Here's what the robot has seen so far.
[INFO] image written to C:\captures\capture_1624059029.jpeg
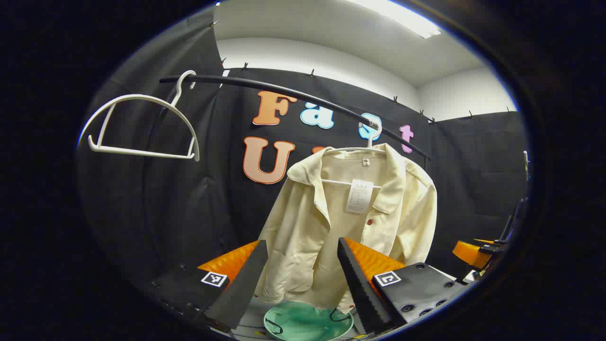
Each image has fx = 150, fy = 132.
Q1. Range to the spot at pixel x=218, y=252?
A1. Its depth is about 898 mm.

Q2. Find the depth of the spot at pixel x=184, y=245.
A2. About 589 mm.

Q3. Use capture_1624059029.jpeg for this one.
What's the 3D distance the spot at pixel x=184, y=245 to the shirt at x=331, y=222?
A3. Roughly 880 mm in a straight line.

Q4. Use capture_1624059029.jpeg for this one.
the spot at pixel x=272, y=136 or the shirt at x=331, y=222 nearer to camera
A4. The shirt at x=331, y=222, by the look of it.

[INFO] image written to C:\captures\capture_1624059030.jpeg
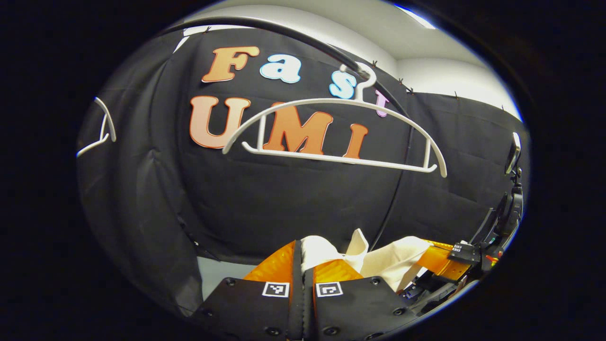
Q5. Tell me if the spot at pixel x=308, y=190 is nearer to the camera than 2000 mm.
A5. yes

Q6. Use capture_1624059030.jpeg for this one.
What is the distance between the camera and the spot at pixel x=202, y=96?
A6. 570 mm from the camera.

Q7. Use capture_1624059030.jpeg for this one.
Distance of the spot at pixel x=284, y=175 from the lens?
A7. The camera is 844 mm from the spot at pixel x=284, y=175.

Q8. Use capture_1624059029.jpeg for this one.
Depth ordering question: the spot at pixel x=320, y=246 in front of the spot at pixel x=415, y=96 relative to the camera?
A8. yes

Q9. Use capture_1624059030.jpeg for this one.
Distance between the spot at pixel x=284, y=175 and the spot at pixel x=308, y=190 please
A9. 184 mm or so.

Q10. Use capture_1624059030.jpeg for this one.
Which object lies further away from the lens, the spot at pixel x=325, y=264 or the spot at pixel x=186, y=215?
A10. The spot at pixel x=186, y=215 is further.

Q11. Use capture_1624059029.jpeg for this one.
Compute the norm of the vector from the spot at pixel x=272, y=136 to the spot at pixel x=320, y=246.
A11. Roughly 783 mm.

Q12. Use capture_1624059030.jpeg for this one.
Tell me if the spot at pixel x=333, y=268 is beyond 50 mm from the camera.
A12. yes

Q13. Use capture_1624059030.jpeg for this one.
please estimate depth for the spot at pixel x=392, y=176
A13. The spot at pixel x=392, y=176 sits about 1033 mm away.

